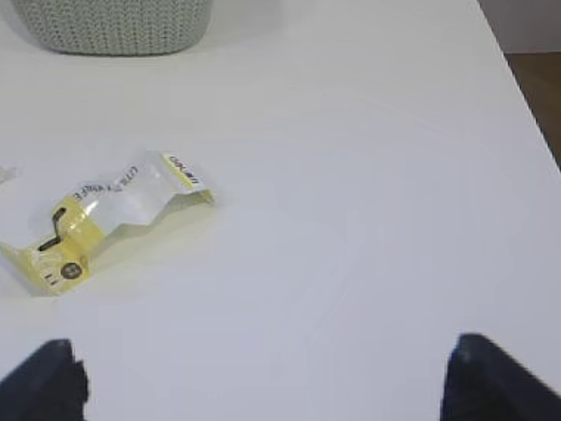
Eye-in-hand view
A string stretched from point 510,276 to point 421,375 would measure 3.4in.
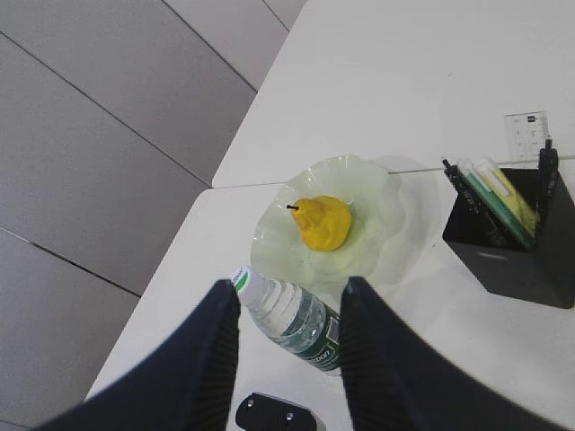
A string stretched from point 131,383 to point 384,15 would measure 36.3in.
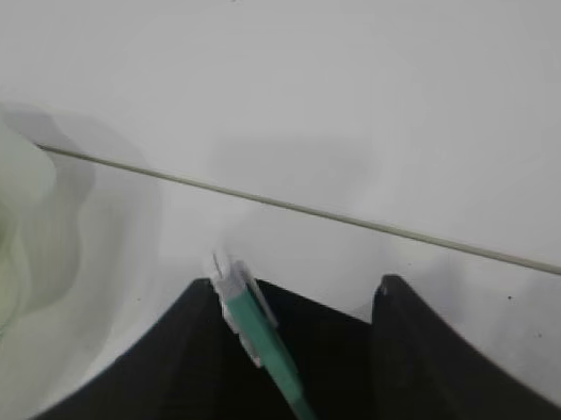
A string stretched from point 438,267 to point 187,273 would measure 5.4in.
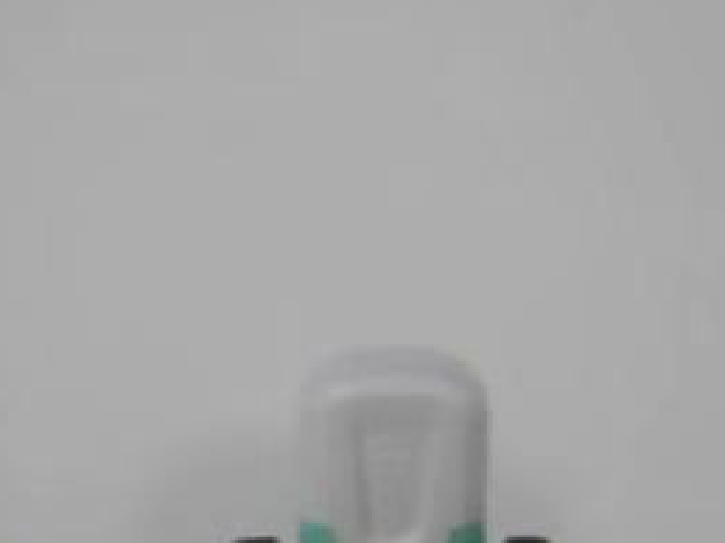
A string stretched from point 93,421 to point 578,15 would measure 8.6in.
